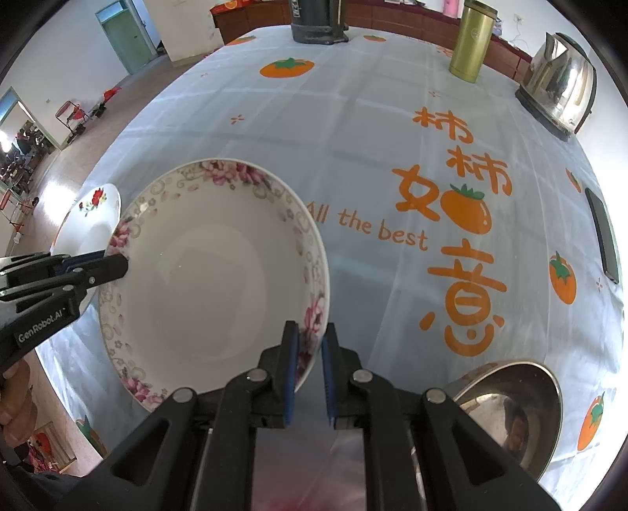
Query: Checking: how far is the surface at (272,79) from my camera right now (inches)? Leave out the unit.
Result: 11.0
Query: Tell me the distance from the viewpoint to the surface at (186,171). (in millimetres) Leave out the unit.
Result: 146
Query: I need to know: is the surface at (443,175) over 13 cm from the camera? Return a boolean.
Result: True
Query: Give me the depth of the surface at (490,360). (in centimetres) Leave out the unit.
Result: 13.5
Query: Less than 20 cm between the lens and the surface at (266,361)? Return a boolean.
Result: True
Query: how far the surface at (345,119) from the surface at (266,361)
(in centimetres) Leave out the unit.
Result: 25.2
